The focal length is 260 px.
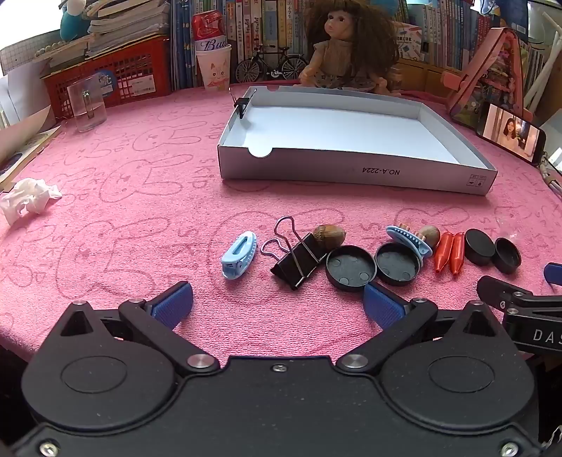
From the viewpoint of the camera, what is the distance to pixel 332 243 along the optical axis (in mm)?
172

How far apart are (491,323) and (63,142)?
1.975 ft

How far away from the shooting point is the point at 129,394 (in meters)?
0.042

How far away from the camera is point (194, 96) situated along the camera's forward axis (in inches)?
18.87

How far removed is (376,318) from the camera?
0.400 ft

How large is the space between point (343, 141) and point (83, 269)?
304 mm

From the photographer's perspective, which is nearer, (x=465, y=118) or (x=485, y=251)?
(x=485, y=251)

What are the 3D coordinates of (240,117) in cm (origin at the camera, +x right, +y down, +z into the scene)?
(-5.0, -13.3, 31.6)

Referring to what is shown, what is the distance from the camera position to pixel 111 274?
0.159 meters

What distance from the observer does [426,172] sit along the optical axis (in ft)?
0.727

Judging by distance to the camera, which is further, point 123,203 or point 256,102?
point 256,102

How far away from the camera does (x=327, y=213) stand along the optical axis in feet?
0.683

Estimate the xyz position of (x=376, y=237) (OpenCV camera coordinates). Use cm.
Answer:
(7.4, 1.2, 19.0)

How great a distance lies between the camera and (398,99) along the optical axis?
1.261ft

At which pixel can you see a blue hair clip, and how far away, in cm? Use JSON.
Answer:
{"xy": [238, 254], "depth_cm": 16.6}

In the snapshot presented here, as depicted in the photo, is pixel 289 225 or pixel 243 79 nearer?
pixel 289 225

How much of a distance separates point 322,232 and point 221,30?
475mm

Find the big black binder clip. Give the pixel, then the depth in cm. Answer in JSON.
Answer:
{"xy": [299, 258], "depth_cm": 16.2}

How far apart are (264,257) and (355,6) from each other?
485 mm

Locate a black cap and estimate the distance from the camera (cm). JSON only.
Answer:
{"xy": [350, 267], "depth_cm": 16.7}
